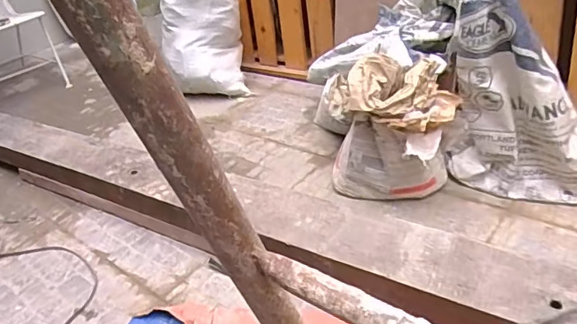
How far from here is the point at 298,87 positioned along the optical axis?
5.709ft

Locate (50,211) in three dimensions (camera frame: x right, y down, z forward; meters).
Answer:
(-0.642, 0.137, 1.278)

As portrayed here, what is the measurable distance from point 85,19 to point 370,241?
0.73 meters

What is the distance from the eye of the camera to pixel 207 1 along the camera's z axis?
5.157ft

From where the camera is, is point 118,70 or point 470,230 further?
point 470,230

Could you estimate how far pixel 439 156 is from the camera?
1175mm

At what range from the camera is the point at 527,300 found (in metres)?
0.77

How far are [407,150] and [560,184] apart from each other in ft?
1.10

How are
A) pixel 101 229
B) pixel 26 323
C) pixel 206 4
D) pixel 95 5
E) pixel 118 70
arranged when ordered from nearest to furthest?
pixel 95 5, pixel 118 70, pixel 26 323, pixel 101 229, pixel 206 4

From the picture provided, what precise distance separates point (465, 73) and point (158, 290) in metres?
0.77

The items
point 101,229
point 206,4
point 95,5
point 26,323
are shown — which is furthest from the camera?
point 206,4

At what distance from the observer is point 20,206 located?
4.300 ft

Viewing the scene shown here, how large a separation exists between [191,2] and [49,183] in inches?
28.59

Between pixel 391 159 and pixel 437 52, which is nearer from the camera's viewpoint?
pixel 391 159

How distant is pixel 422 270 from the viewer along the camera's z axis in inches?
33.01

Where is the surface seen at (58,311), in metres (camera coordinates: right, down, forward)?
(-0.471, 0.308, 0.982)

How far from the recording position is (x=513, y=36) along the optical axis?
95.7 cm

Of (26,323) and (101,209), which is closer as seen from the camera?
(26,323)

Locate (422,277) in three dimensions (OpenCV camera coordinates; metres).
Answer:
(0.209, 0.182, 0.827)

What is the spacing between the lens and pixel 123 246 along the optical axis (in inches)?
44.65

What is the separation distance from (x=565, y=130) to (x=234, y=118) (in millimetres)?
921

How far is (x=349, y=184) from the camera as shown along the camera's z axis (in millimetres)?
1172

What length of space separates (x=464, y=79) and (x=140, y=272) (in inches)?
31.28
